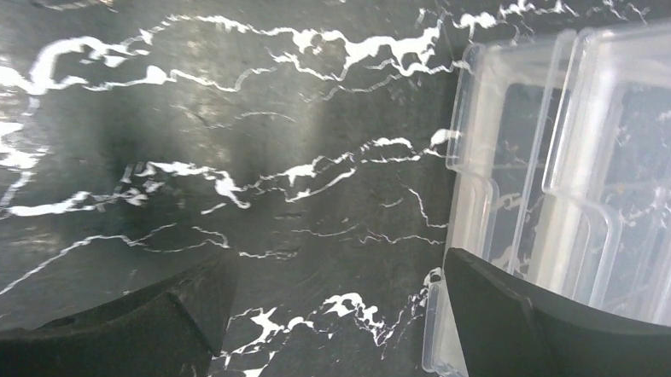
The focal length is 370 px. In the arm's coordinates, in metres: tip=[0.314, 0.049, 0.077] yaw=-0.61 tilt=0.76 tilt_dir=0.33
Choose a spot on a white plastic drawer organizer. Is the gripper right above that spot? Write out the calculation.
White plastic drawer organizer: at (578, 153)
Spot straight below the gripper: (286, 216)
Error right in the image ≈ 0.130 m
Error up in the image ≈ 0.034 m
Image right, in the arm's axes = (cos(yaw), sin(yaw)) = (cos(-0.61), sin(-0.61)) = (0.820, -0.573)
Image up, in the arm's axes = (-sin(yaw), cos(yaw)) = (0.573, 0.820)
Move = error right * image right + error up * image up = 0.130 * (0.820, -0.573) + 0.034 * (0.573, 0.820) = (0.126, -0.047) m
Target = tip + move = (0.314, 0.049) + (0.126, -0.047) = (0.440, 0.002) m
Distance to move = sqrt(0.126^2 + (-0.047)^2) = 0.134 m
Lined up (within 0.02 m)? 0.134 >= 0.02, so no
